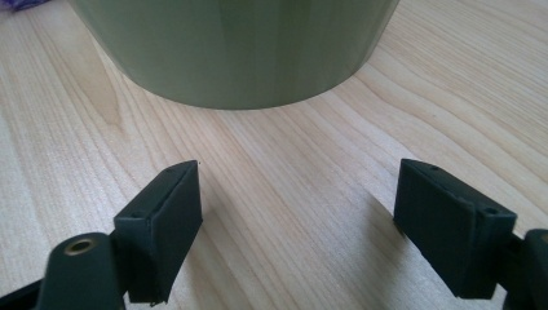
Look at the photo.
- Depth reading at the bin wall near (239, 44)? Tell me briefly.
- The camera sees the bin wall near (239, 44) at a depth of 96 mm.
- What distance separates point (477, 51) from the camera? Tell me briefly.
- The depth of point (477, 51) is 154 mm.
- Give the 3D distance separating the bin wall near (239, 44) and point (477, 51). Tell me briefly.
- The bin wall near (239, 44) and point (477, 51) are 139 mm apart.
